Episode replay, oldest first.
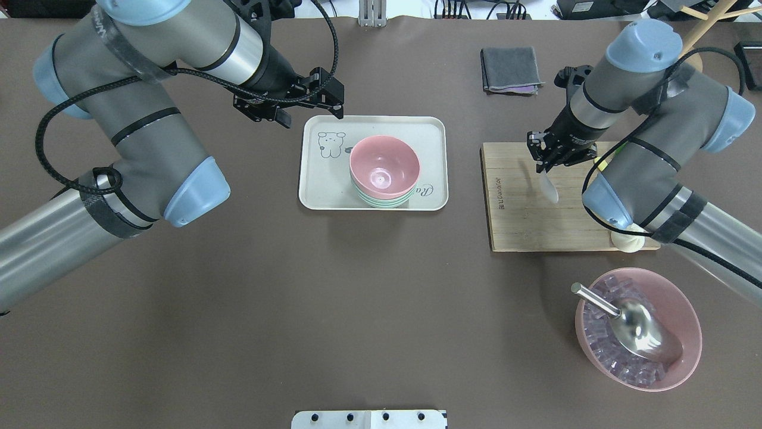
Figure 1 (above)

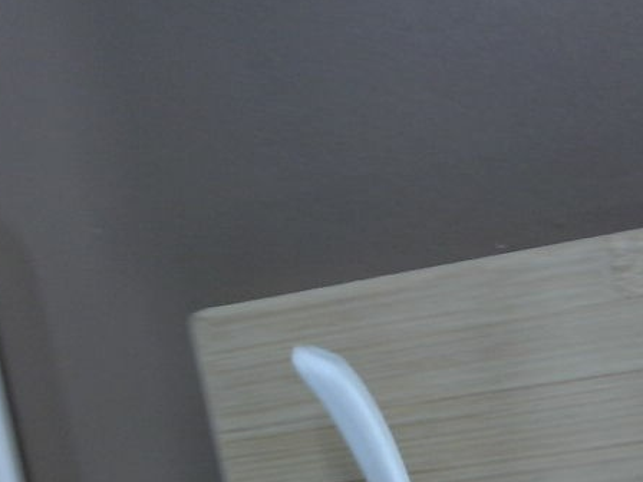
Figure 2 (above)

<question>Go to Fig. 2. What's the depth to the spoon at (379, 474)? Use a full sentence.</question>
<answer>Looking through the camera, the spoon at (379, 474) is about 19.9 centimetres away.</answer>
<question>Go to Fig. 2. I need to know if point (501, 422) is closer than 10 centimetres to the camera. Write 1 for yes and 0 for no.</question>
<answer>0</answer>
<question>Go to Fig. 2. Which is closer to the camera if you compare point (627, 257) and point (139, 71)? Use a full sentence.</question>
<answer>Of point (627, 257) and point (139, 71), the lower depth value goes to point (627, 257).</answer>
